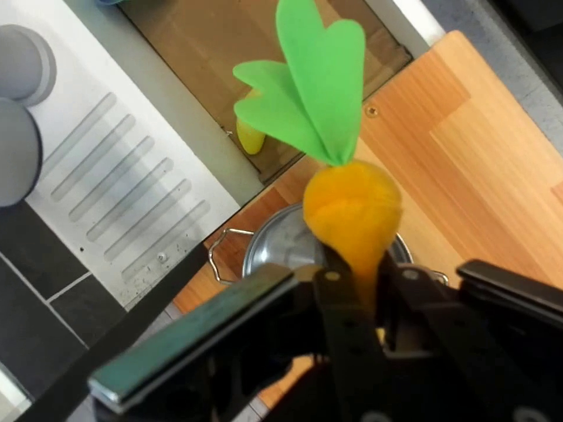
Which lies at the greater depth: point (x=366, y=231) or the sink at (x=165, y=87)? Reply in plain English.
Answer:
The sink at (x=165, y=87) lies farther out.
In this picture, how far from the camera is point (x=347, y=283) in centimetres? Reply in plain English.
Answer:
Maybe 12.4 cm.
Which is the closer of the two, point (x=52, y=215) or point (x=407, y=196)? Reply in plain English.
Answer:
Point (x=407, y=196), by the look of it.
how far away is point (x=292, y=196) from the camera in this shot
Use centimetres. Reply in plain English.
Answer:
Around 26.9 cm.
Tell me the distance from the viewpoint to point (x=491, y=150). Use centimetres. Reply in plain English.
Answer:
Depth: 24.5 cm.
